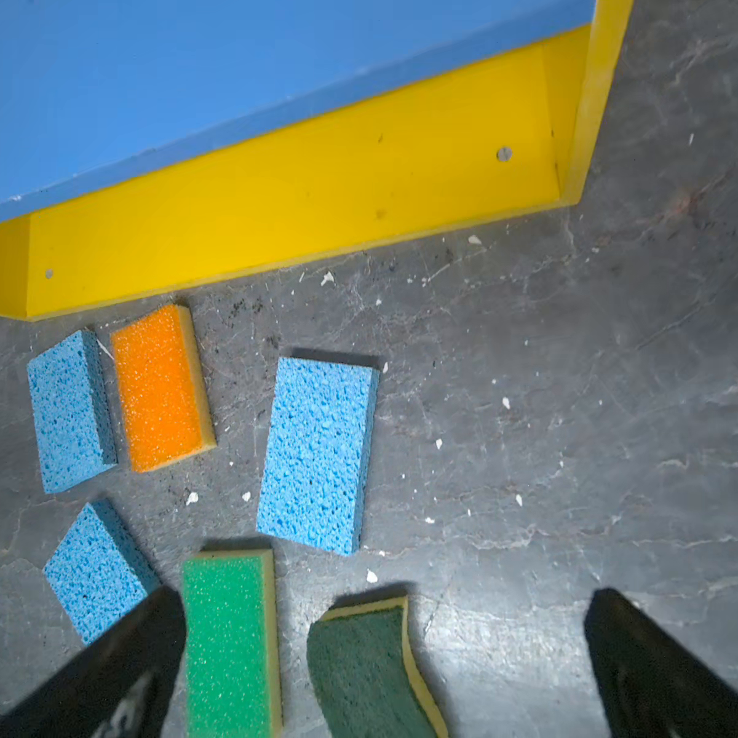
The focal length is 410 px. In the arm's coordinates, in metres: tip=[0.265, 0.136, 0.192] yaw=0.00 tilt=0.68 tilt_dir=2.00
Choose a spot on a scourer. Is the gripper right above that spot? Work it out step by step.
Scourer: pixel (366, 671)
Spot straight below the gripper: (474, 493)
Offset right in the picture ≈ -0.067 m
Offset up in the picture ≈ -0.099 m
Picture right, in the arm's axes = (cos(yaw), sin(yaw)) = (cos(0.00), sin(0.00)) = (1.000, 0.000)
Picture up, in the arm's axes = (-sin(yaw), cos(yaw)) = (0.000, 1.000)
Move = offset right * picture right + offset up * picture up = -0.067 * (1.000, 0.000) + (-0.099) * (0.000, 1.000) = (-0.067, -0.099) m
New position = tip + move = (0.265, 0.136) + (-0.067, -0.099) = (0.198, 0.037) m
Distance to move = sqrt((-0.067)^2 + (-0.099)^2) = 0.120 m
Lined up (within 0.02 m)? 0.120 >= 0.02, so no
